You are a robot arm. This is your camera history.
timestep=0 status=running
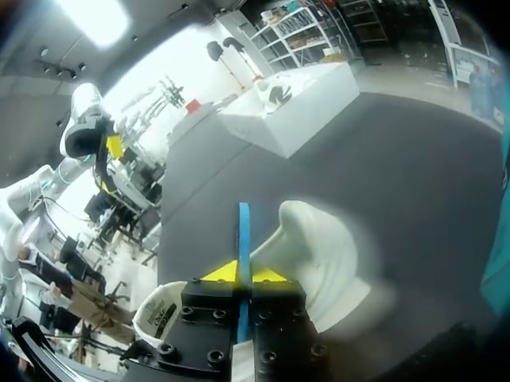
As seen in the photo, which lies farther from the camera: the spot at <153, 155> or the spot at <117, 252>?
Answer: the spot at <153, 155>
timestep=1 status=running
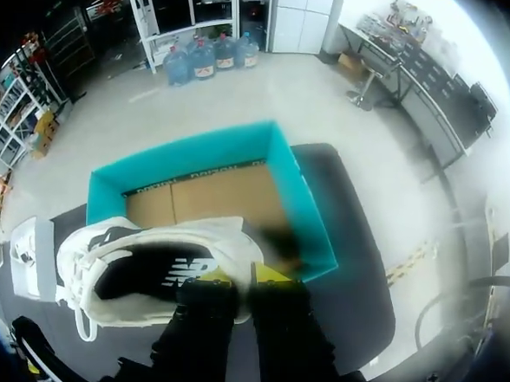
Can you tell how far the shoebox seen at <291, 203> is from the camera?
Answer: around 0.37 m
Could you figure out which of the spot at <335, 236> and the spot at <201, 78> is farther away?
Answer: the spot at <201, 78>
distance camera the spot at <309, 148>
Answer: around 0.51 m
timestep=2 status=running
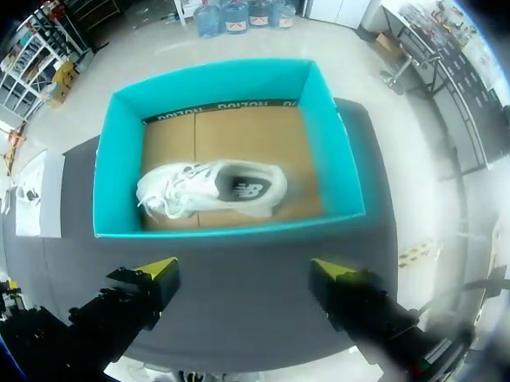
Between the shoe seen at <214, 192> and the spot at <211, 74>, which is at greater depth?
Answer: the spot at <211, 74>
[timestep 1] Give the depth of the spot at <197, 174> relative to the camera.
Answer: around 0.43 m
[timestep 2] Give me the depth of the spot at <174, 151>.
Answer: around 0.38 m
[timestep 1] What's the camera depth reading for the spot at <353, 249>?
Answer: around 0.40 m
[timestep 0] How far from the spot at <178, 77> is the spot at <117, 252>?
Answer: around 4.18 m
